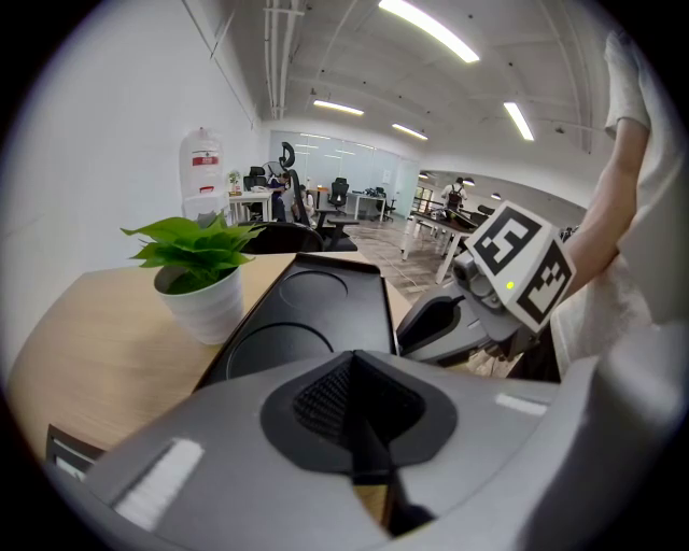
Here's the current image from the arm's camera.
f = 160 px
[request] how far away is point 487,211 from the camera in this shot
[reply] 2641 mm
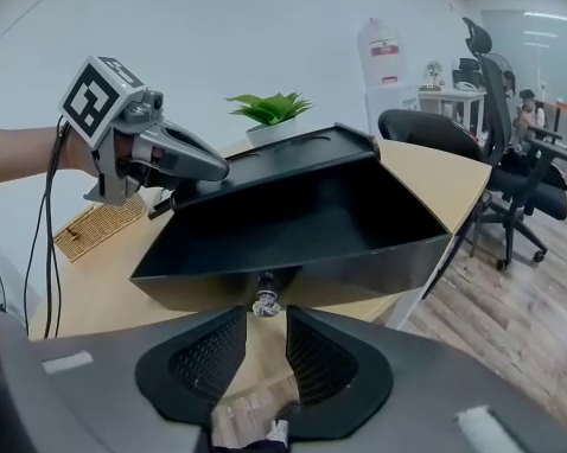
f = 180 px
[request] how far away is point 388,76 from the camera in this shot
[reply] 941 mm
